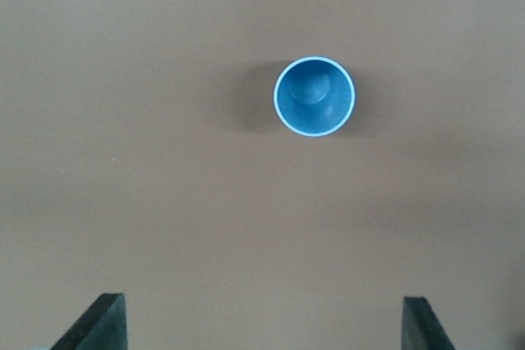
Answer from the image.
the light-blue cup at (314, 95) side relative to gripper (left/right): right
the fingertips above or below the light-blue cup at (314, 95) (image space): below
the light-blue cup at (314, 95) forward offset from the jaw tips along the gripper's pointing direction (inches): 16.0
